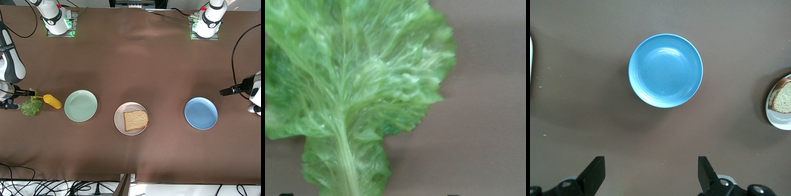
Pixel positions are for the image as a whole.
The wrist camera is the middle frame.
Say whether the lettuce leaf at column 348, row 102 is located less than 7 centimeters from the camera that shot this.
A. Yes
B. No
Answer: B
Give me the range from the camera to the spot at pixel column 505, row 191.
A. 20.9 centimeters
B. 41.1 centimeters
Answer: A
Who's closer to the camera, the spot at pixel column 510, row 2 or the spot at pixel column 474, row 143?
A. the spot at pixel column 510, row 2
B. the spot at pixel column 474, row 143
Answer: A
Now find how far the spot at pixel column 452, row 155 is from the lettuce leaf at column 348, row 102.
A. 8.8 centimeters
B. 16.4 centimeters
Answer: A
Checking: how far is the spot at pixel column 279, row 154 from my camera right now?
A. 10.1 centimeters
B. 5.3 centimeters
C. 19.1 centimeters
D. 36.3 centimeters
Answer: C
